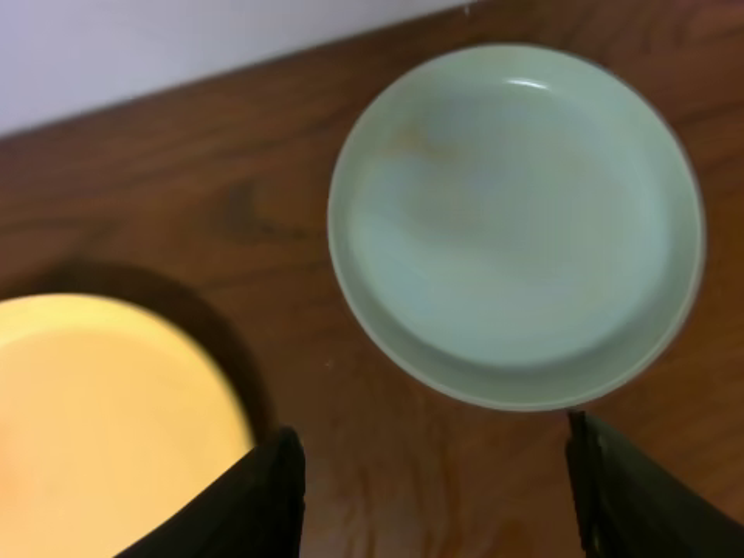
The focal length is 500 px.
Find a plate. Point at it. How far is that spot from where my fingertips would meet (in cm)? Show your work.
Where the fingertips would meet: at (422, 461), depth ≈ 9.5 cm
Plate: at (515, 216), depth ≈ 27.0 cm
Ahead = object depth - fingertip depth = 27.0 - 9.5 = 17.5 cm
Right of the fingertips ≈ 5.0 cm
Down from the fingertips ≈ -6.7 cm
Distance = √(ahead² + right² + down²) = √(17.5² + 5.0² + (-6.7)²) = 19.4 cm
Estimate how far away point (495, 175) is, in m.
0.273
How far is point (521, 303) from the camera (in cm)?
26.1
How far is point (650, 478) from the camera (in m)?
0.068
